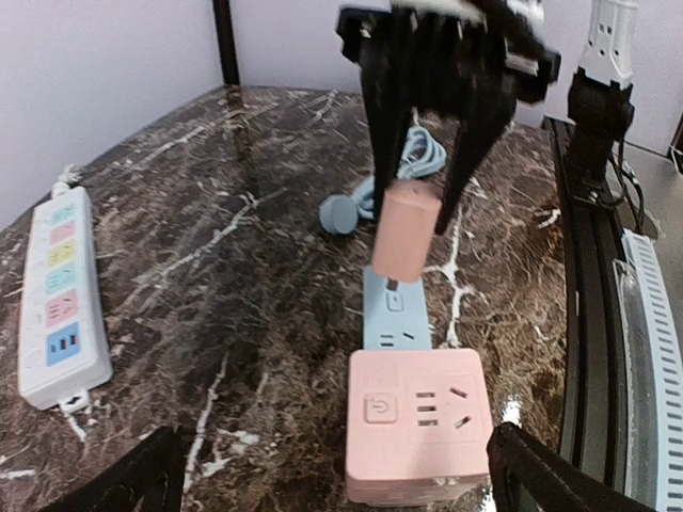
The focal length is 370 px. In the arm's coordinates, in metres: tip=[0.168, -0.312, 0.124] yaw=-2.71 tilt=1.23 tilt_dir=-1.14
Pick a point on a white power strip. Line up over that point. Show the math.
White power strip: pixel (65, 362)
Where the gripper would land: (342, 478)
Error right in the picture ≈ -0.201 m
Error up in the picture ≈ 0.072 m
Picture right, in the arm's axes = (cos(yaw), sin(yaw)) = (cos(-2.71), sin(-2.71)) = (-0.908, -0.418)
Picture up, in the arm's axes = (-sin(yaw), cos(yaw)) = (0.418, -0.908)
Move = error right × picture right + error up × picture up = -0.201 × (-0.908, -0.418) + 0.072 × (0.418, -0.908) = (0.213, 0.019) m
Target = tip + move = (0.168, -0.312) + (0.213, 0.019) = (0.381, -0.293) m
Distance to move = √(0.213² + 0.019²) = 0.214 m
Lined up before the move (within 0.02 m)? 0.214 ≥ 0.02, so no
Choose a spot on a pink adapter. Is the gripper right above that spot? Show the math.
Pink adapter: pixel (421, 427)
Where the gripper would land: (342, 478)
Error right in the picture ≈ 0.032 m
Error up in the picture ≈ 0.018 m
Picture right, in the arm's axes = (cos(yaw), sin(yaw)) = (cos(-2.71), sin(-2.71)) = (-0.908, -0.418)
Picture up, in the arm's axes = (-sin(yaw), cos(yaw)) = (0.418, -0.908)
Move = error right × picture right + error up × picture up = 0.032 × (-0.908, -0.418) + 0.018 × (0.418, -0.908) = (-0.022, -0.030) m
Target = tip + move = (0.168, -0.312) + (-0.022, -0.030) = (0.146, -0.342) m
Distance to move = √((-0.022)² + (-0.030)²) = 0.037 m
Lined up (within 0.02 m)? 0.037 ≥ 0.02, so no
